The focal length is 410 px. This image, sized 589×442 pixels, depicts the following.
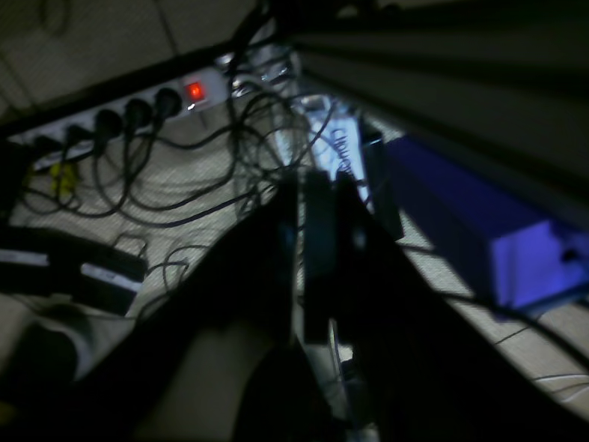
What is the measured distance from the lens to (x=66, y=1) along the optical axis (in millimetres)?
568

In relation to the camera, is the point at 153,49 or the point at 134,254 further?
the point at 134,254

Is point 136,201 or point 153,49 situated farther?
point 136,201

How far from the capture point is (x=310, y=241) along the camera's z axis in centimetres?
9.6

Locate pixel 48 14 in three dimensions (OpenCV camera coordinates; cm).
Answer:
(-33.6, -28.2, 57.2)

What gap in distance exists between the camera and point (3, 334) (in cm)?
75.0

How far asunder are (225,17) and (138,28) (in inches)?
4.87

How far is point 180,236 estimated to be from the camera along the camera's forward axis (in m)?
0.722

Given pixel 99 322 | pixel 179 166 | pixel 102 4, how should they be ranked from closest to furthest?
pixel 102 4
pixel 179 166
pixel 99 322

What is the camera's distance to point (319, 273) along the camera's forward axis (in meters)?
0.096

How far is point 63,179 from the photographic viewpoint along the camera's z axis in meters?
0.650

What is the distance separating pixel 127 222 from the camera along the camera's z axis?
2.295 ft

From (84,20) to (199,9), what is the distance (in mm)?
158

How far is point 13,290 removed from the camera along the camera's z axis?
2.242 feet

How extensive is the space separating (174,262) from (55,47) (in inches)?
14.69

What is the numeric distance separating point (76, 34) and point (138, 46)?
82 mm

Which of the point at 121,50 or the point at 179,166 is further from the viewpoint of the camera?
the point at 179,166

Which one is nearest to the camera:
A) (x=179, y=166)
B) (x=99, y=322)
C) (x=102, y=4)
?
(x=102, y=4)

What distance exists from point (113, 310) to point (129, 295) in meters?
0.041

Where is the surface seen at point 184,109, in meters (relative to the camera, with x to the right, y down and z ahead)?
(-0.147, -0.151, 0.558)

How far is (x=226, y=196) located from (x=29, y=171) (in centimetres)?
29.5

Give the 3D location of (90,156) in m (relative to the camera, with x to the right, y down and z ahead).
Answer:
(-0.315, -0.099, 0.646)

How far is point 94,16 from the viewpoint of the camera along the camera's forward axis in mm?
577
